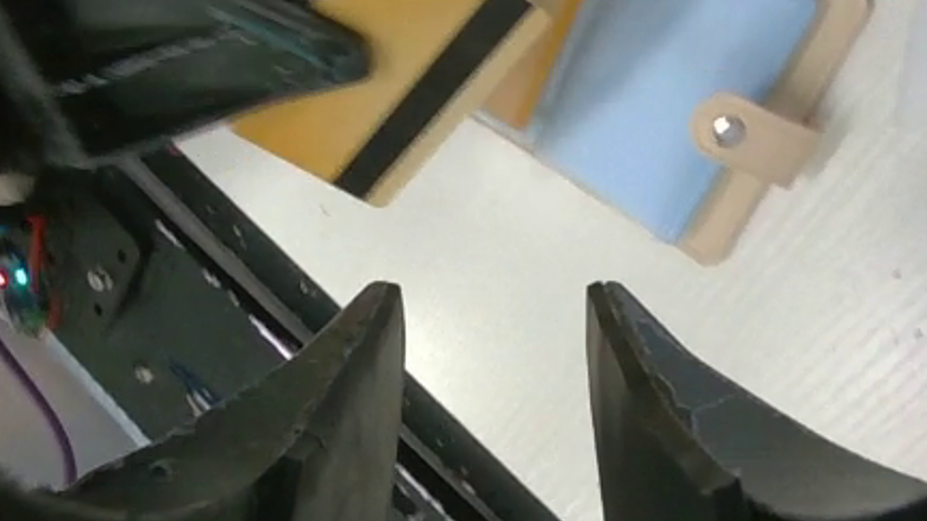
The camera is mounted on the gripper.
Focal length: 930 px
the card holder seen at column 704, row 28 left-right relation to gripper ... Right.
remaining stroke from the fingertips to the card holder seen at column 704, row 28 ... 6 inches.
